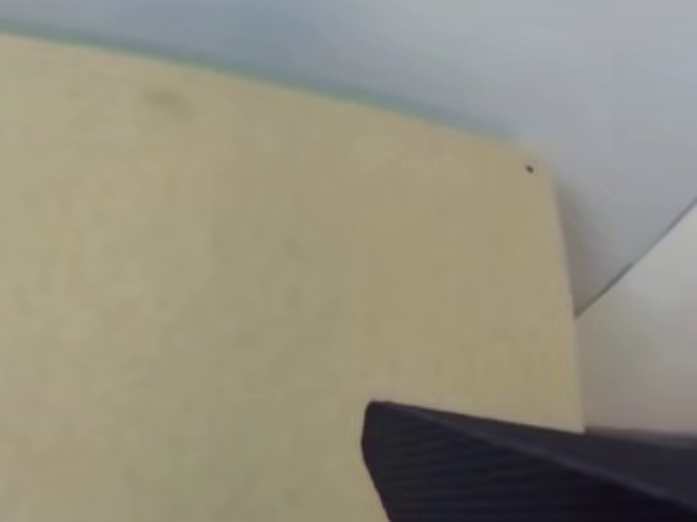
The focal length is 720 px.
<question>What depth would a depth sensor at the camera report for the spot at pixel 242,308, in cm? No need to be exact.</question>
<answer>approximately 42 centimeters</answer>
<question>What depth would a depth sensor at the camera report for the spot at pixel 427,32, in cm? No need to be exact.</question>
<answer>approximately 57 centimeters</answer>
<question>What depth would a depth sensor at the camera report for the spot at pixel 346,59, in cm? No need to be exact.</question>
<answer>approximately 60 centimeters</answer>
